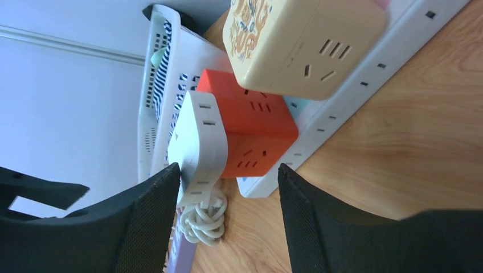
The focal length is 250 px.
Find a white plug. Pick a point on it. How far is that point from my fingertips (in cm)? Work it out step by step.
Where the fingertips would meet: pixel (229, 167), depth ≈ 14.9 cm
White plug: pixel (198, 142), depth ≈ 12.6 cm
Ahead = object depth - fingertip depth = 12.6 - 14.9 = -2.3 cm
Right of the fingertips ≈ -1.5 cm
Down from the fingertips ≈ -1.6 cm
Straight-line distance = √(ahead² + right² + down²) = √((-2.3)² + (-1.5)² + (-1.6)²) = 3.2 cm
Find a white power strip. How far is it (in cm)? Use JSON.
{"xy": [420, 17], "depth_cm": 11.0}
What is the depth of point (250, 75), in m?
0.116
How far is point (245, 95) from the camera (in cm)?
16.3
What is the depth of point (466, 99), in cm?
11.0
